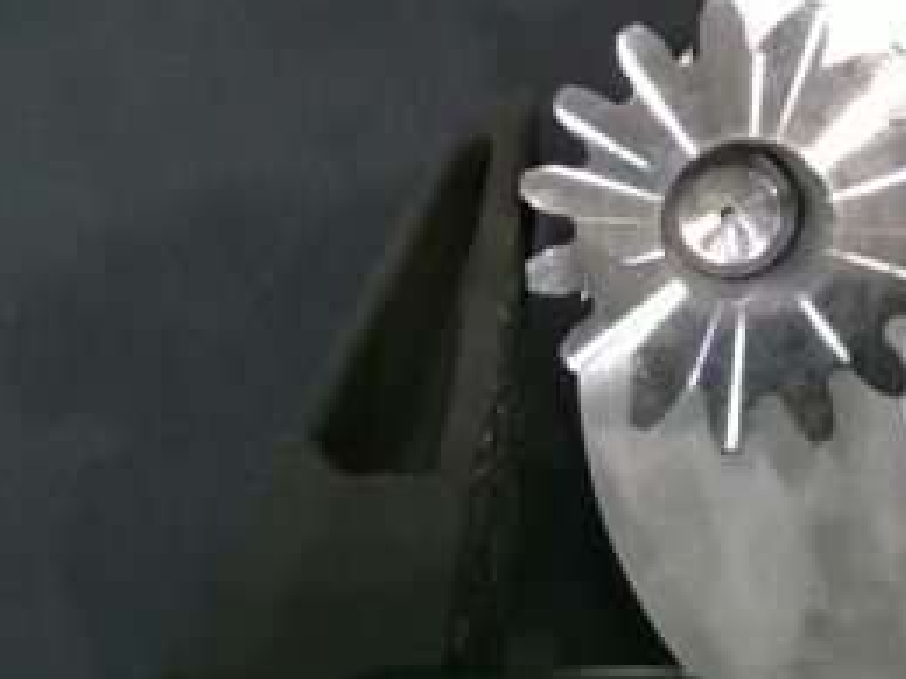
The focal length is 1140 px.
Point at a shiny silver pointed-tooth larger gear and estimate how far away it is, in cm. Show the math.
Position in the image: (760, 225)
Edge pixels: (732, 0), (764, 397)
Size in the image = √((764 - 732)² + (397 - 0)²) = 398 px
Real size ≈ 3.6 cm
Distance = focal length × real size / size in the image = 1140 × 3.6 / 398 = 10.3 cm
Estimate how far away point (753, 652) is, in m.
0.149
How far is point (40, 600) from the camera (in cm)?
17.6
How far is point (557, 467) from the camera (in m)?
0.160
